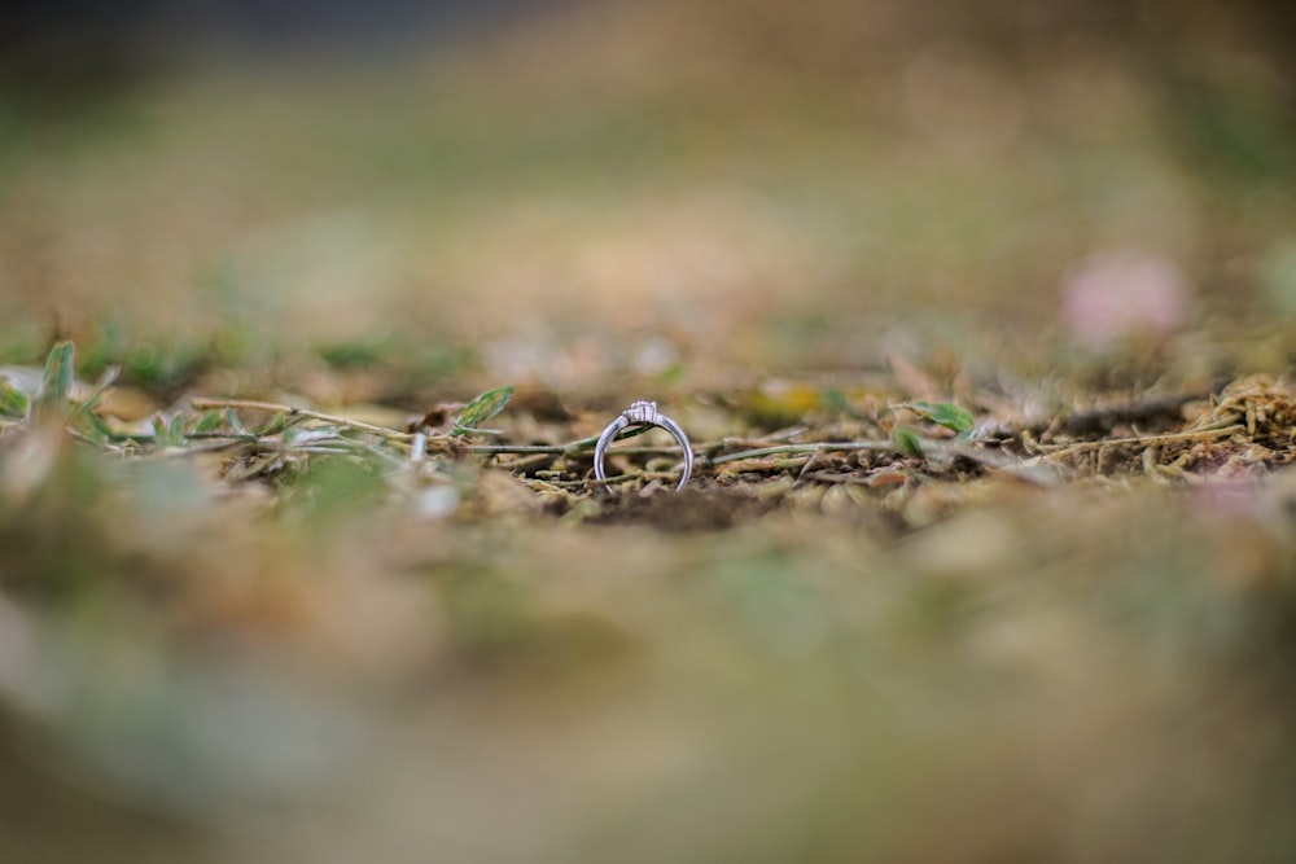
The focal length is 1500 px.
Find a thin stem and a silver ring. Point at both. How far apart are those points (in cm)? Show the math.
Thin stem: pixel (305, 413), depth ≈ 32.0 cm
Silver ring: pixel (642, 420), depth ≈ 32.2 cm
Gap across the image ≈ 7.2 cm
Depth gap = 32.2 - 32.0 = 0.2 cm
Total distance = sqrt(gap across the image^2 + depth gap^2) = sqrt(7.2^2 + 0.2^2) = 7.2 cm
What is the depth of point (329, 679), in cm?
23.1
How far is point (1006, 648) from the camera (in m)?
0.238
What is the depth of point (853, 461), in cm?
33.3
